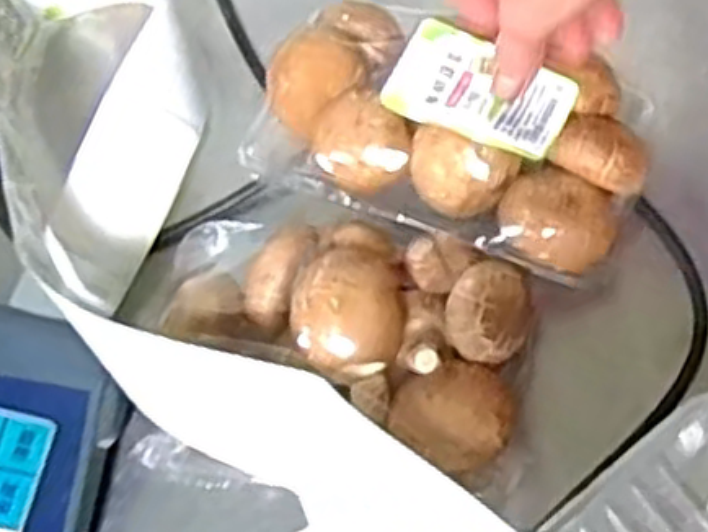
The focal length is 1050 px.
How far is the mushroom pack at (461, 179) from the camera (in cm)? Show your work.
Endpoints: (271, 60), (641, 190)
Actual size ≈ 18.2 cm
Size in the image = √((641 − 271)² + (190 − 60)²) = 392 px
Depth = focal length × actual size ÷ size in the image = 1050 × 18.2 ÷ 392 = 48.8 cm
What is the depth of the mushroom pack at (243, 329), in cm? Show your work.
Endpoints: (160, 246), (514, 431)
Actual size ≈ 17.8 cm
Size in the image = √((514 − 160)² + (431 − 246)²) = 399 px
Depth = focal length × actual size ÷ size in the image = 1050 × 17.8 ÷ 399 = 46.8 cm
